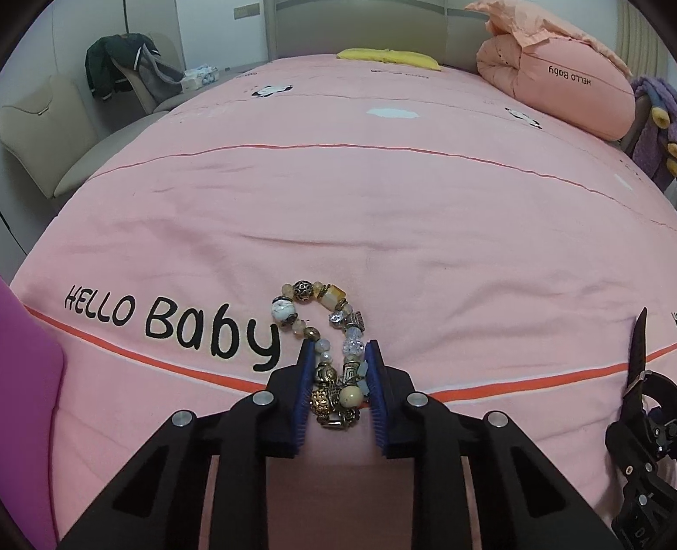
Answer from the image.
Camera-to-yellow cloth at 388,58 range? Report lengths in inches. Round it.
34 in
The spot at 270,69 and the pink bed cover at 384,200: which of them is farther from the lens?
The spot at 270,69
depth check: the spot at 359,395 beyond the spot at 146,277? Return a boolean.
False
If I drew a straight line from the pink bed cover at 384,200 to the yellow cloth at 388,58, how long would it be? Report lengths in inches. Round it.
45 in
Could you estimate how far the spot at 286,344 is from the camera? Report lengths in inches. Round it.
5 in
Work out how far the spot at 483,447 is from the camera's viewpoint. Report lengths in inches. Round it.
2 in
